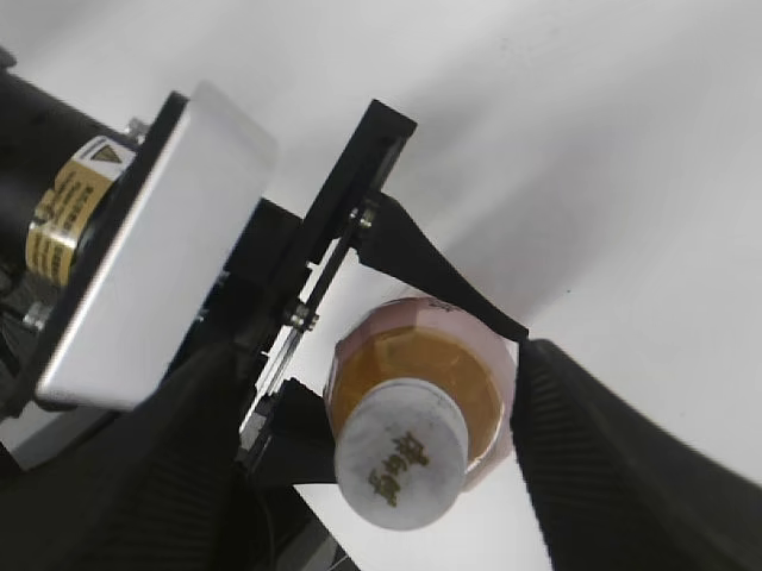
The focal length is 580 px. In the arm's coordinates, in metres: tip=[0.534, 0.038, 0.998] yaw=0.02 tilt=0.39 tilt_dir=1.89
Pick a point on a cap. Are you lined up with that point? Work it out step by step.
Cap: pixel (399, 465)
Going straight down, the gripper lands at: (394, 344)
Error right in the picture ≈ 0.004 m
Error up in the picture ≈ -0.019 m
Picture right, in the arm's axes = (cos(yaw), sin(yaw)) = (cos(0.02), sin(0.02)) = (1.000, 0.020)
Picture up, in the arm's axes = (-sin(yaw), cos(yaw)) = (-0.020, 1.000)
Move = error right × picture right + error up × picture up = 0.004 × (1.000, 0.020) + (-0.019) × (-0.020, 1.000) = (0.004, -0.019) m
Goal = tip + move = (0.534, 0.038) + (0.004, -0.019) = (0.538, 0.019) m
Length of the move = √(0.004² + (-0.019)²) = 0.019 m
Lined up (within 0.02 m)? 0.019 < 0.02, so yes
